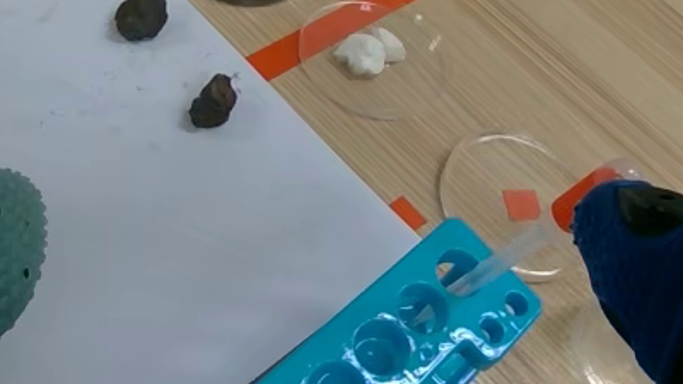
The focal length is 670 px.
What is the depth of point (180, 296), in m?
0.29
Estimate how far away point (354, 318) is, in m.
0.23
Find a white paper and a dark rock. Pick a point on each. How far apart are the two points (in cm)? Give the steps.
White paper: pixel (205, 248), depth ≈ 30.4 cm
Dark rock: pixel (142, 14), depth ≈ 34.6 cm
Gap in the image plane ≈ 12.5 cm
Depth gap = 34.6 − 30.4 = 4.2 cm
Distance = √(gap in the image plane² + depth gap²) = √(12.5² + 4.2²) = 13.2 cm
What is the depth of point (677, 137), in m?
0.44
